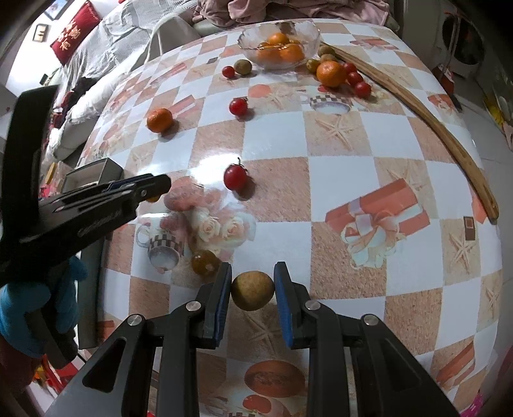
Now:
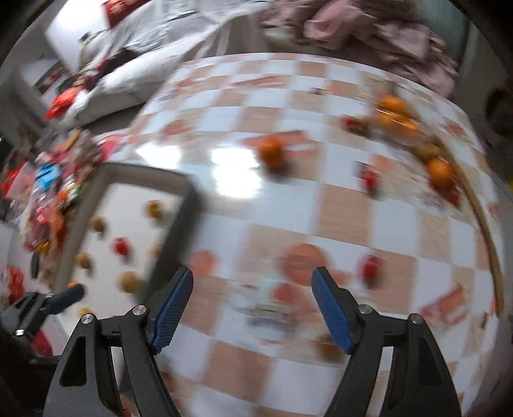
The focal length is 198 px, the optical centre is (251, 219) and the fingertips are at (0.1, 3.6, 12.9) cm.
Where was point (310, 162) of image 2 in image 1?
[193, 115]
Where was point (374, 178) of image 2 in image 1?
[241, 104]
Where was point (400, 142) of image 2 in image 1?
[285, 67]
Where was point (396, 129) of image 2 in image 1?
[274, 57]
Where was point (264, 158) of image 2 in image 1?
[151, 127]
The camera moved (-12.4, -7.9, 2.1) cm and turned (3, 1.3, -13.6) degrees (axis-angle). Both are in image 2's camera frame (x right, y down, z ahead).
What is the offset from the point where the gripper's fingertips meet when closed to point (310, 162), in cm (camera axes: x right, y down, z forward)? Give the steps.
In image 1: (193, 115)
Lens distortion: too large to triangulate
Depth ≈ 22.5 cm
Right of the camera ≈ 7.2 cm
Down from the camera ≈ -6.9 cm
Offset = (right, down, depth) - fingertips = (7.2, -6.9, 22.5) - (0.1, 3.6, 12.9) = (7.1, -10.5, 9.6) cm
Is that point where the fingertips would close? no
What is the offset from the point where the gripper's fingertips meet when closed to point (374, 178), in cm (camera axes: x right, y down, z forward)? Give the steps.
In image 1: (241, 104)
Lens distortion: too large to triangulate
Depth ≈ 18.5 cm
Right of the camera ≈ 13.5 cm
Down from the camera ≈ -4.5 cm
Offset = (right, down, depth) - fingertips = (13.5, -4.5, 18.5) - (0.1, 3.6, 12.9) = (13.4, -8.1, 5.6) cm
Is that point where the fingertips would close? no
